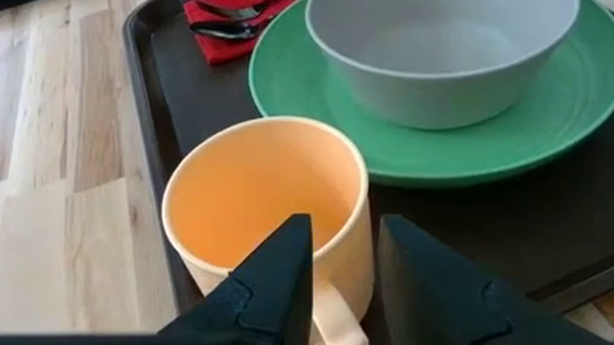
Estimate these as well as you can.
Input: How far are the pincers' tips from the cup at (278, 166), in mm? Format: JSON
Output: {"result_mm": 142}
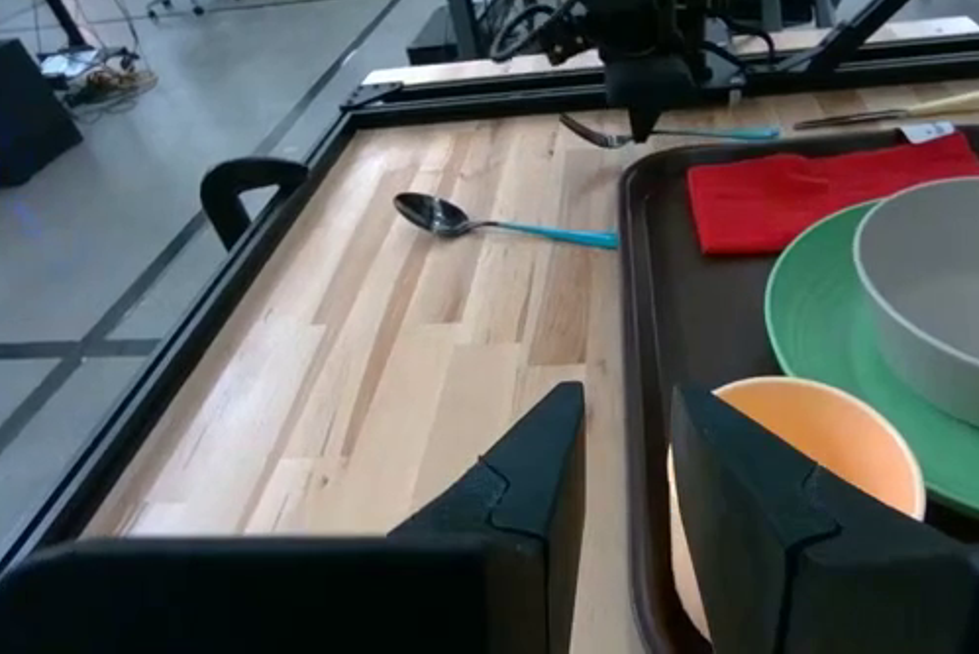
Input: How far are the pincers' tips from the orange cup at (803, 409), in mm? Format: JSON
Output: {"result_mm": 169}
